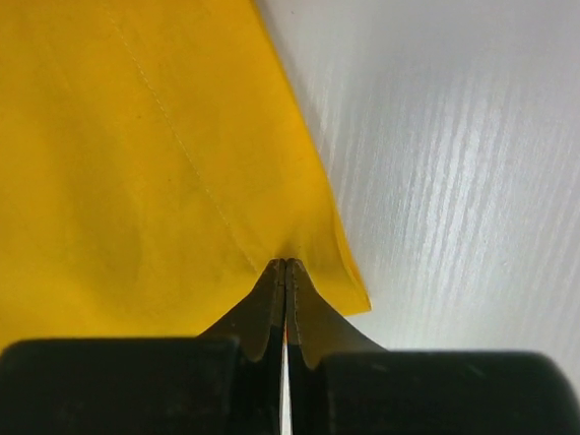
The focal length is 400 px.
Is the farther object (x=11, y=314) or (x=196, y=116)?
(x=11, y=314)

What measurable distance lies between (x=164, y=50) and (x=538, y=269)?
15.0cm

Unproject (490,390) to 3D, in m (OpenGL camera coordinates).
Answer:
(0.016, -0.014, -0.031)

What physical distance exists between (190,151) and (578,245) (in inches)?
5.53

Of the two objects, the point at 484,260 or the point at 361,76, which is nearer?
the point at 361,76

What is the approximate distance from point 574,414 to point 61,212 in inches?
6.10

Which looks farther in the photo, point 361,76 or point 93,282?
point 93,282

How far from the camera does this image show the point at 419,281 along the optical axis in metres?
0.15

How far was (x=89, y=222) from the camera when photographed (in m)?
0.14

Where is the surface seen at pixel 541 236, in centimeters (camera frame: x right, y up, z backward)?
(8.9, -0.7, -14.1)

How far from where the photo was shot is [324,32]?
11.7 centimetres

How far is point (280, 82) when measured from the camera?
0.405 feet

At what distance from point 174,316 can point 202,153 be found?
6.9 cm

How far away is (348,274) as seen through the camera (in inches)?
5.86

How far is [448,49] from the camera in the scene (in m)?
0.12

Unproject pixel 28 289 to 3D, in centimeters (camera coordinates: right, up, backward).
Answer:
(-10.5, -2.9, -15.6)

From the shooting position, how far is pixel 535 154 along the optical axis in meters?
0.13

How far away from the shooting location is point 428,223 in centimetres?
14.1

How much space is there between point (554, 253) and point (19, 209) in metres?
0.20

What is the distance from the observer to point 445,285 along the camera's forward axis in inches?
5.92

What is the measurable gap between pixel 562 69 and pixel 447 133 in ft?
0.12
